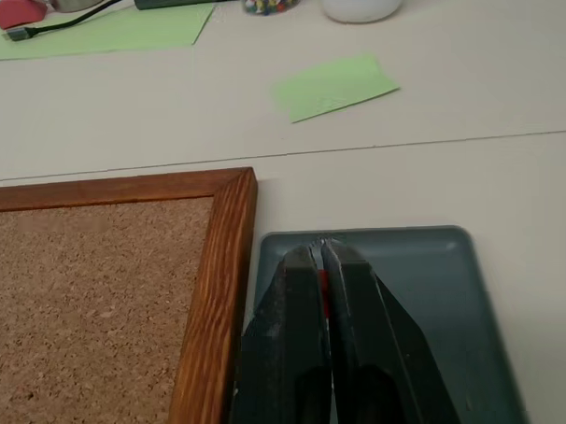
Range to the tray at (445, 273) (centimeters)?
15.7
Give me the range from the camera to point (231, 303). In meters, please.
0.146
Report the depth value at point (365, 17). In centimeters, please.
32.1
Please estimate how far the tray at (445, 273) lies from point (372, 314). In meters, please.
0.106
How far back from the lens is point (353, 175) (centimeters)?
20.7
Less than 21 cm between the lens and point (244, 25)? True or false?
False
